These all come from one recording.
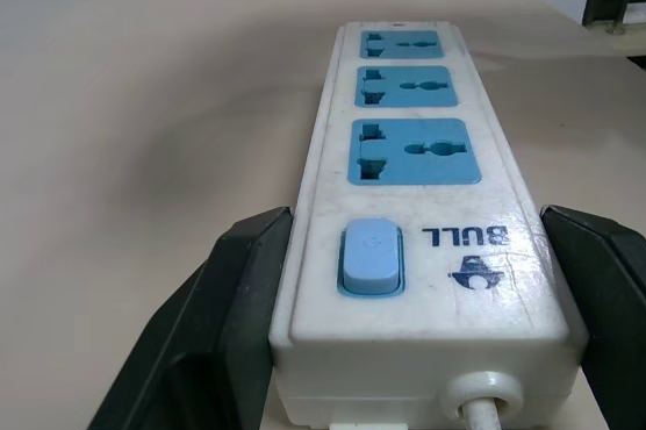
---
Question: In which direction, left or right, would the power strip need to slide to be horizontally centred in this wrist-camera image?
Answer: left

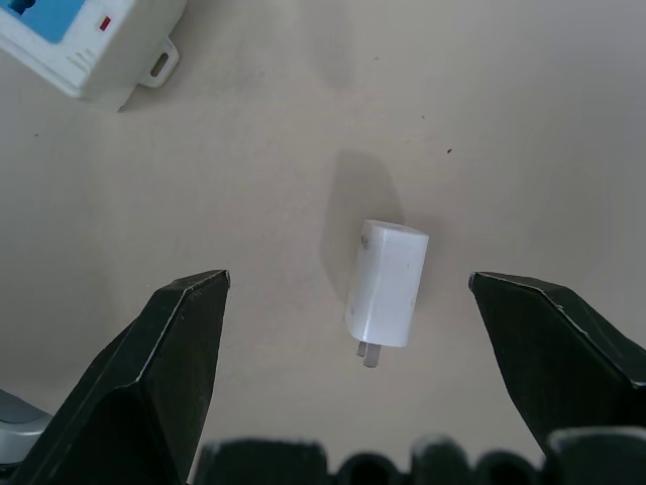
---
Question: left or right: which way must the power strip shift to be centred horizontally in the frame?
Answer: right

